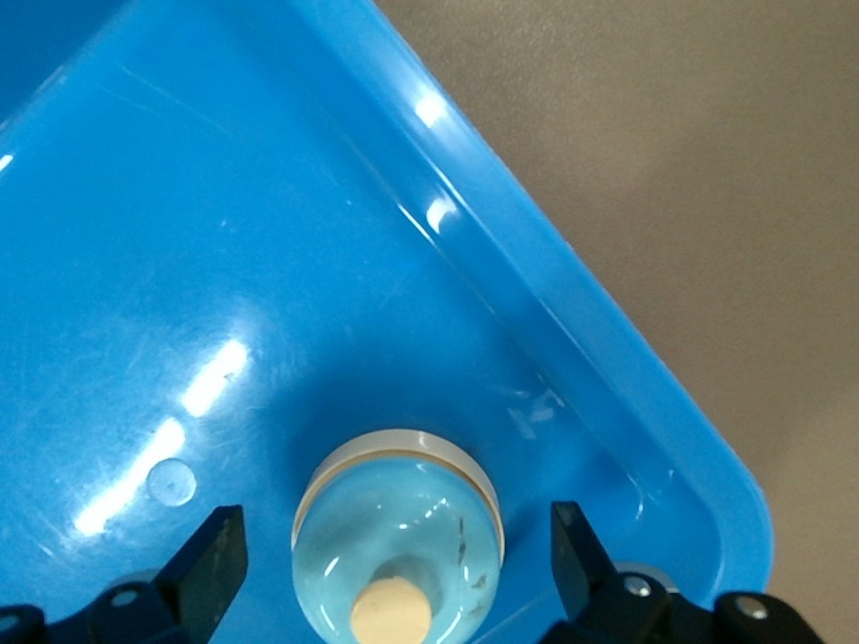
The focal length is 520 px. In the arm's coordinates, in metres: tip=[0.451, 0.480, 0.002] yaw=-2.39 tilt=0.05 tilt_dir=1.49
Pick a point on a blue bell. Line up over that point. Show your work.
Blue bell: pixel (397, 534)
Where the gripper would land: (398, 513)
Offset right in the picture: about 0.003 m
Offset up in the picture: about 0.008 m, ignoring height (the point only appears below the landing spot because of the viewpoint)
Picture right, in the arm's axes = (cos(yaw), sin(yaw)) = (cos(-2.39), sin(-2.39)) = (-0.731, -0.683)
Picture up, in the arm's axes = (-sin(yaw), cos(yaw)) = (0.683, -0.731)
Move = offset right * picture right + offset up * picture up = 0.003 * (-0.731, -0.683) + 0.008 * (0.683, -0.731) = (0.003, -0.008) m
Target = tip + move = (0.451, 0.480) + (0.003, -0.008) = (0.454, 0.472) m
Distance to move = sqrt(0.003^2 + (-0.008)^2) = 0.009 m
Already lined up (within 0.02 m)? 0.009 < 0.02, so yes
